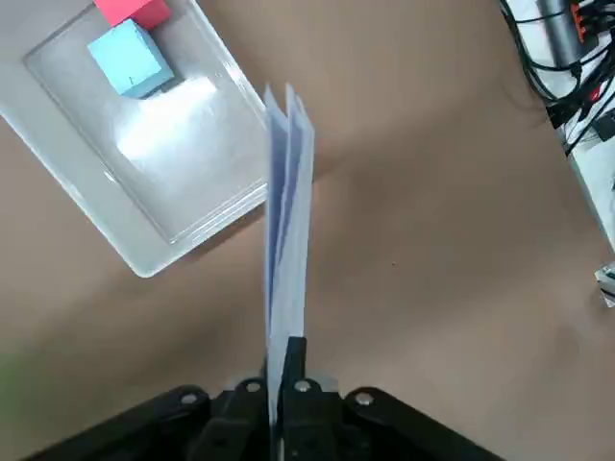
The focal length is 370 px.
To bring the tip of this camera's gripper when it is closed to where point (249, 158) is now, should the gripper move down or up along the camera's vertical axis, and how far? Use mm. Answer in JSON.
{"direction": "up", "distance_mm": 158}

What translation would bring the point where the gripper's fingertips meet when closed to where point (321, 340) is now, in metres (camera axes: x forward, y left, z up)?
(0.445, -0.028, -0.118)

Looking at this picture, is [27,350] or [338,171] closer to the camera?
[338,171]

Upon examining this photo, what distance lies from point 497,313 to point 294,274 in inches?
22.07

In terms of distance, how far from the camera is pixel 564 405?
2.168 ft

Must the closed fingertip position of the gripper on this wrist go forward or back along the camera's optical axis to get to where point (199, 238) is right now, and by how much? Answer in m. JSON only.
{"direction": "forward", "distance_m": 0.298}

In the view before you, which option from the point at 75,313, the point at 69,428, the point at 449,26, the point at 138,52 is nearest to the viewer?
the point at 138,52

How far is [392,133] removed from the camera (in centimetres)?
52.4

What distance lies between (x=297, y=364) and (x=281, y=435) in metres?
0.02

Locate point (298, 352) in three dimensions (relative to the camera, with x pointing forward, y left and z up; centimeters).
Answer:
(13.5, 0.4, -4.3)

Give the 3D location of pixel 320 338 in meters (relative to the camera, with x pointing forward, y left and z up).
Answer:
(0.600, -0.018, -0.165)

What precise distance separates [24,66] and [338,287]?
51.7 centimetres

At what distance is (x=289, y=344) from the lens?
0.14 m

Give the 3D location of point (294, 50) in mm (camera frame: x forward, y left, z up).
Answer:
(490, 19, 245)

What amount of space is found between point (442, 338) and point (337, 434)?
0.58 m

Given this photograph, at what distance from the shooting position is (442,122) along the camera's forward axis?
0.52 metres

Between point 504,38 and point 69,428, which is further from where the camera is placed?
point 69,428

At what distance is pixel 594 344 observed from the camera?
2.070 ft

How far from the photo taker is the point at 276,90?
0.50 meters

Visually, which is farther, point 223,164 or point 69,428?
point 69,428

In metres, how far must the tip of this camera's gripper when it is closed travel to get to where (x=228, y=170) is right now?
0.41

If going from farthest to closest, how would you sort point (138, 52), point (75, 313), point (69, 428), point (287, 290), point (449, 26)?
point (69, 428)
point (75, 313)
point (449, 26)
point (138, 52)
point (287, 290)

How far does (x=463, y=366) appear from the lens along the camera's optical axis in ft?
2.06

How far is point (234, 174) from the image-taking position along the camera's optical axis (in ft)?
1.72

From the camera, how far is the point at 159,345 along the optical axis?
58.6 centimetres

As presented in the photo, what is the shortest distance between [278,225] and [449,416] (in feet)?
2.18

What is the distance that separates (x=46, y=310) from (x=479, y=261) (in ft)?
2.19
